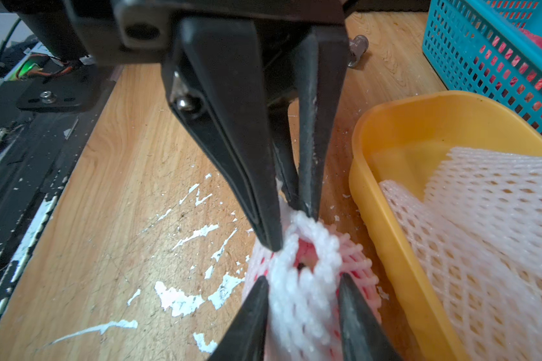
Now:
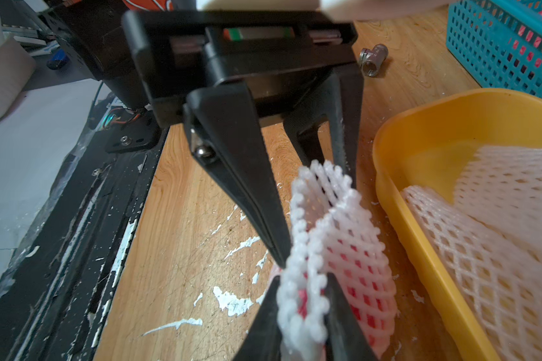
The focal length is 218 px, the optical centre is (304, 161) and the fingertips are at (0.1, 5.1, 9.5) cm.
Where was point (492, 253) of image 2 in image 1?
[463, 252]
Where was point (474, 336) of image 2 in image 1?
[445, 335]
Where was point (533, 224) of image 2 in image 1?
[499, 225]
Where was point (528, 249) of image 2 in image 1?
[490, 248]
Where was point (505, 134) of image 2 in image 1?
[474, 139]
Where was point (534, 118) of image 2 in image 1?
[499, 126]
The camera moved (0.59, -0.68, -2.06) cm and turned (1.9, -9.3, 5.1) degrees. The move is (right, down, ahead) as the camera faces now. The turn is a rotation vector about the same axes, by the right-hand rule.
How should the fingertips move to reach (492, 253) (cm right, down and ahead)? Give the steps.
Same point in image 1: (463, 252)
Lens distortion: small
With the camera's turn undone = (463, 252) rotated by (-1.9, 9.3, -5.1) degrees = (538, 257)
Shift in x = 538 - 492 = 46 px
Pixels from centre = 538 - 304 = 234 px
Depth = (focal length · move right - pixels from centre · move ahead) / shift = (218 · 0.59 - 234 · (-2.06)) / 46 = (128.62 - (-482.04)) / 46 = 610.66 / 46 = 13.3 cm
Right of the camera ≈ 11.5 cm
Down from the camera ≈ 5.3 cm
From the fingertips = (right, down, depth) - fingertips = (11.5, 5.3, 13.3) - (0.1, 5.1, 9.5) = (11.4, 0.2, 3.8) cm
Between the fingers? no
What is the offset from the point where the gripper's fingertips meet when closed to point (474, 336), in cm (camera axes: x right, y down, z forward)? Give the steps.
Same point in image 1: (445, 335)
Lens distortion: small
With the camera's turn undone = (445, 335) rotated by (-1.9, 9.3, -5.1) degrees = (526, 356)
Shift in x = 526 - 474 = 52 px
Pixels from centre = 526 - 304 = 222 px
Depth = (focal length · move right - pixels from centre · move ahead) / shift = (218 · 0.59 - 222 · (-2.06)) / 52 = (128.62 - (-457.32)) / 52 = 585.94 / 52 = 11.3 cm
Right of the camera ≈ 8.8 cm
Down from the camera ≈ 8.5 cm
From the fingertips = (right, down, depth) - fingertips = (8.8, 8.5, 11.3) - (0.1, 5.1, 9.5) = (8.7, 3.4, 1.8) cm
Between the fingers? no
